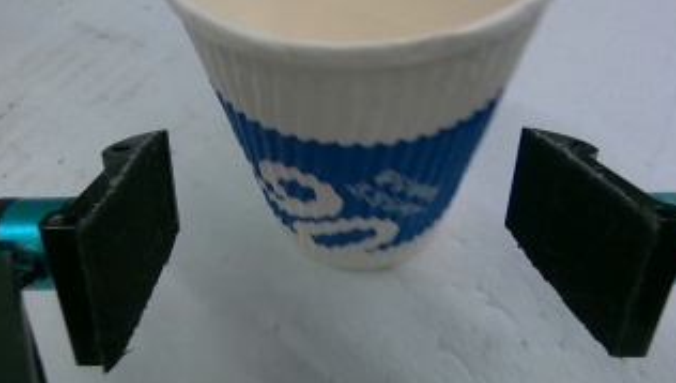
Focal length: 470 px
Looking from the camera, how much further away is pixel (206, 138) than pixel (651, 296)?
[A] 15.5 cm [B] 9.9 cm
B
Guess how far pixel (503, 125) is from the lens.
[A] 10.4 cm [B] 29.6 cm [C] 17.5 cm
C
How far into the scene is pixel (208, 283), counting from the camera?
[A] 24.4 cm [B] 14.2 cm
B
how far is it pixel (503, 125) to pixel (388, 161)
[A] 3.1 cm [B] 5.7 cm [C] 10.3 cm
C
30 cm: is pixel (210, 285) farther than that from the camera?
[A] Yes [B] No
B
